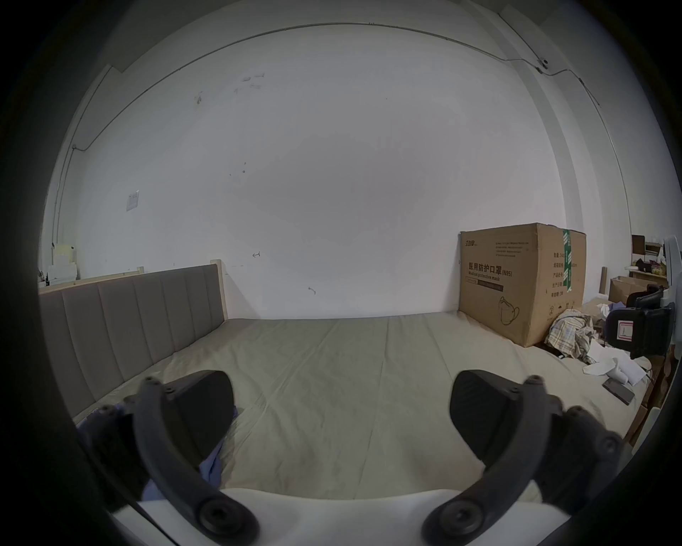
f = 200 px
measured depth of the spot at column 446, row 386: 46.2 centimetres
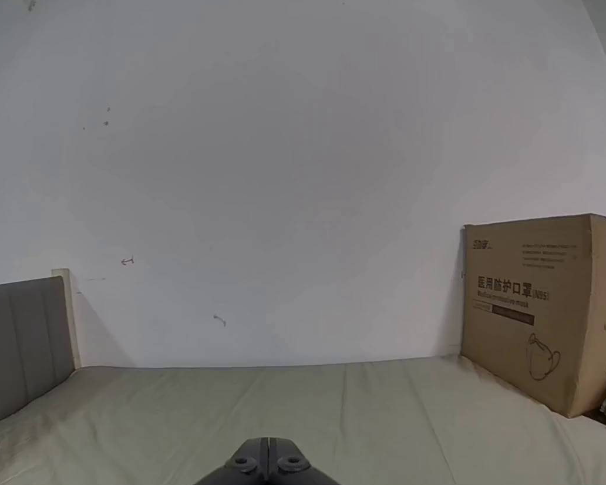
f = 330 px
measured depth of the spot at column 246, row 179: 114.0 centimetres
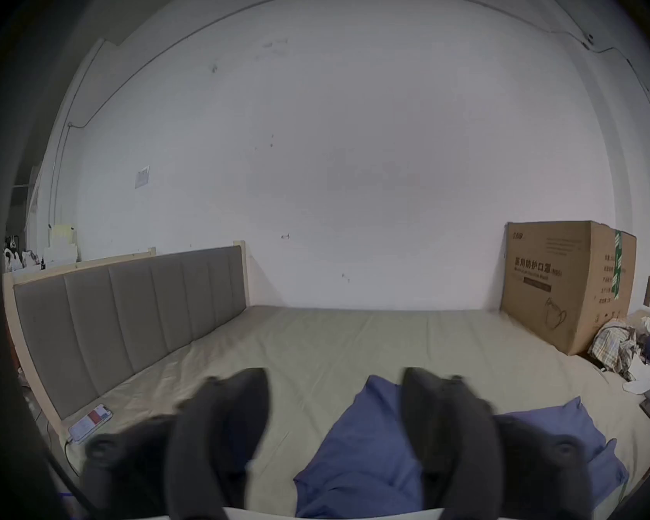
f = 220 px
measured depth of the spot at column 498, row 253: 97.4 centimetres
